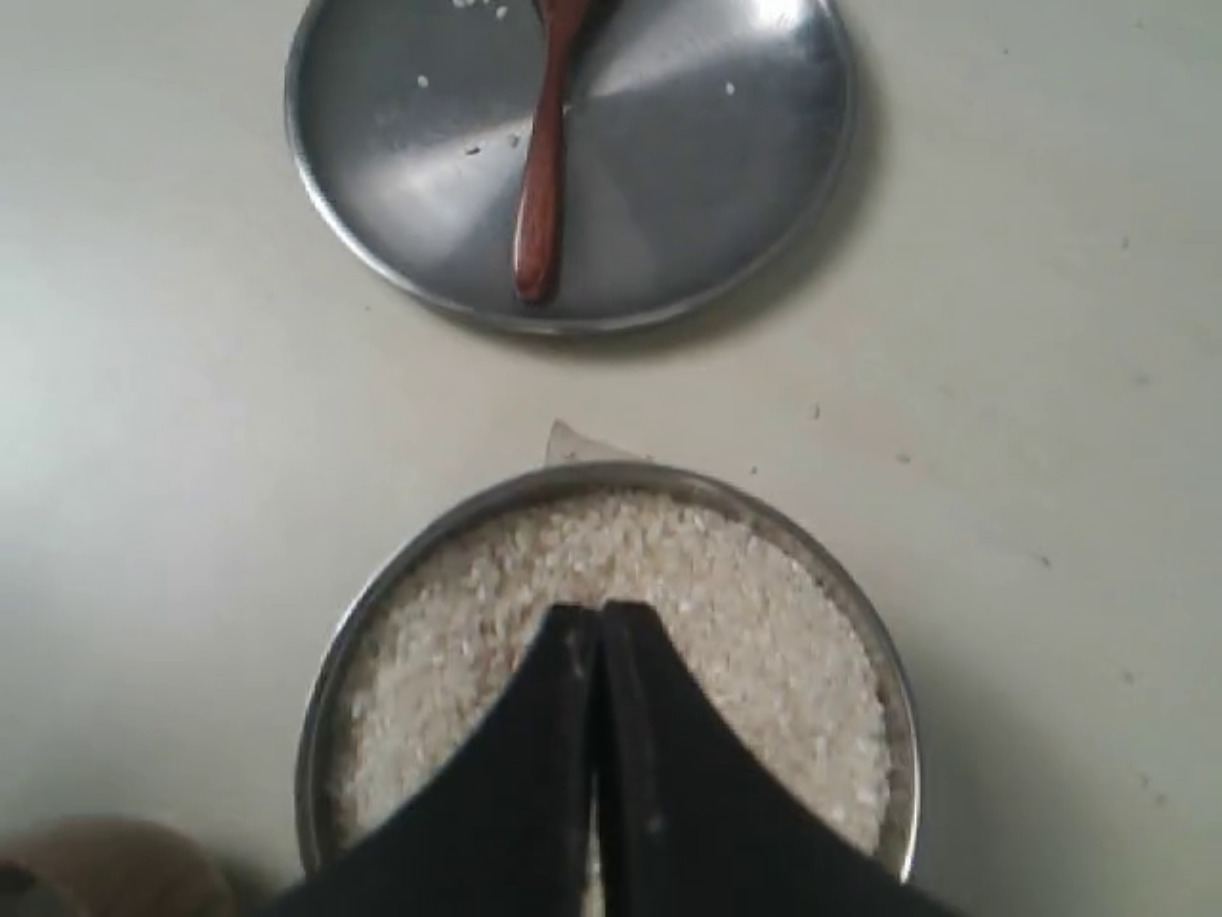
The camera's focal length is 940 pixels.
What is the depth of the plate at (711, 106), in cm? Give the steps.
Actual size ≈ 18.5 cm
Opposite edges: (298, 167), (839, 167)
Apparent size = 839 − 298 = 541 px
Distance = focal length × actual size / apparent size = 940 × 18.5 / 541 = 32.1 cm
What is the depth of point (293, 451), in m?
0.30
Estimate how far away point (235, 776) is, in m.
0.27
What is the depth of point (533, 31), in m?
0.35
